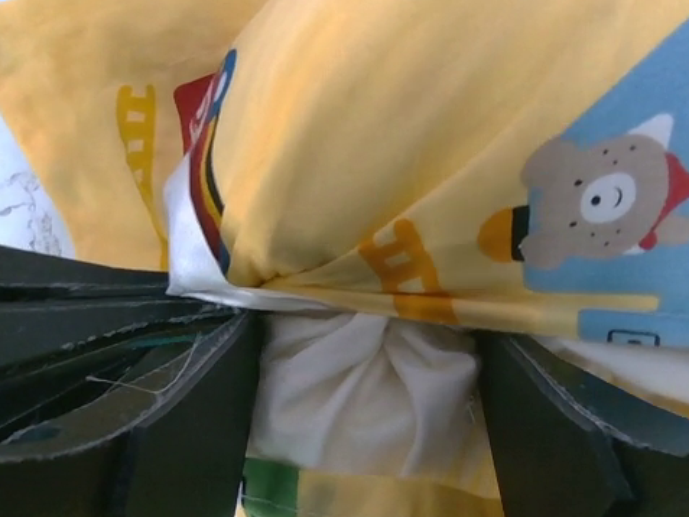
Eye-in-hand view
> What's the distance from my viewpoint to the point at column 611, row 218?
4.1 inches.
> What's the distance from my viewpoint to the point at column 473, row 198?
4.3 inches.
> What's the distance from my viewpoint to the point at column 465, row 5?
4.0 inches.
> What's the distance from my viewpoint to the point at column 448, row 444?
5.1 inches.
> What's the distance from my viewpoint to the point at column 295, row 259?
4.8 inches.
